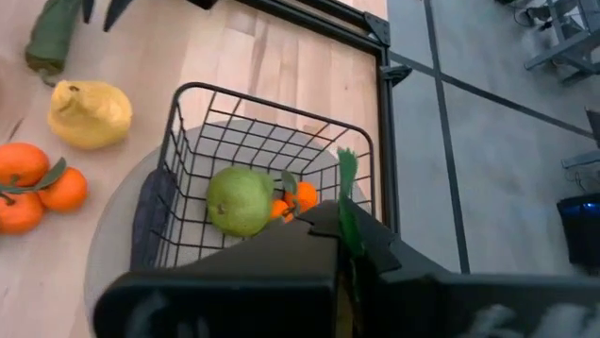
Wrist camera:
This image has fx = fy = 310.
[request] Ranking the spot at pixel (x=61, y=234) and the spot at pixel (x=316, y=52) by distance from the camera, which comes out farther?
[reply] It's the spot at pixel (x=316, y=52).
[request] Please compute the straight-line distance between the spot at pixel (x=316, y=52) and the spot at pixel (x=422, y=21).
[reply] ~2.2 m
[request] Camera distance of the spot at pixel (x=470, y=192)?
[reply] The depth is 1.9 m.
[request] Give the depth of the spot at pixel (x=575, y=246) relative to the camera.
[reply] The camera is 2.2 m from the spot at pixel (x=575, y=246).
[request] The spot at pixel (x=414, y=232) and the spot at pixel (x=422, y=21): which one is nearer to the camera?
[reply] The spot at pixel (x=414, y=232) is closest.
